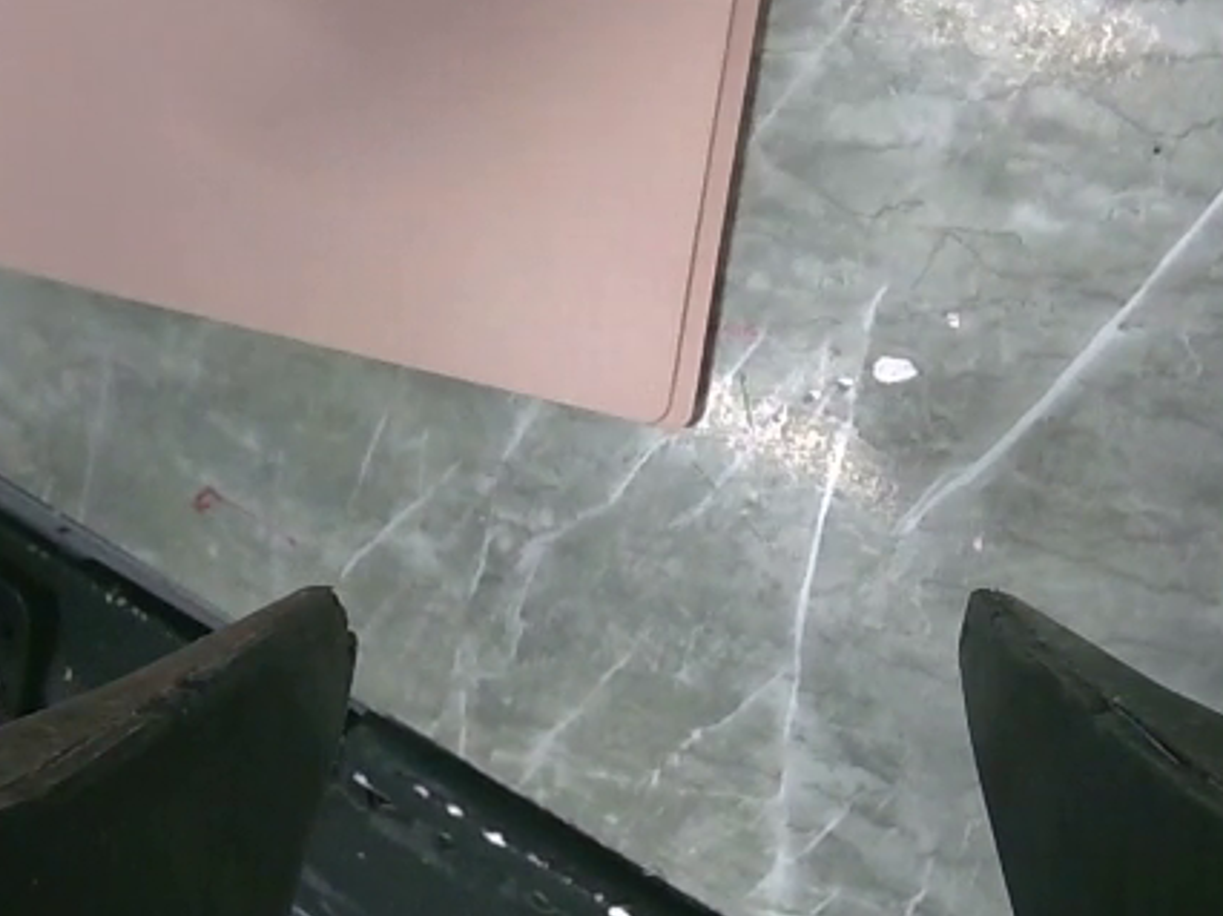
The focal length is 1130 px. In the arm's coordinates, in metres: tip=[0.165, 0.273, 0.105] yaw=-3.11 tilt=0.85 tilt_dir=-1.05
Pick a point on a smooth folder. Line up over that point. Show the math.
Smooth folder: at (371, 76)
Where the gripper would land: (888, 508)
Error right in the picture ≈ -0.130 m
Error up in the picture ≈ 0.096 m
Picture right, in the arm's axes = (cos(yaw), sin(yaw)) = (cos(-3.11), sin(-3.11)) = (-1.000, -0.032)
Picture up, in the arm's axes = (-sin(yaw), cos(yaw)) = (0.032, -1.000)
Move = error right × picture right + error up × picture up = -0.130 × (-1.000, -0.032) + 0.096 × (0.032, -1.000) = (0.133, -0.092) m
New position = tip + move = (0.165, 0.273) + (0.133, -0.092) = (0.298, 0.181) m
Distance to move = √(0.133² + (-0.092)²) = 0.162 m
Lined up already (within 0.02 m)? 0.162 ≥ 0.02, so no
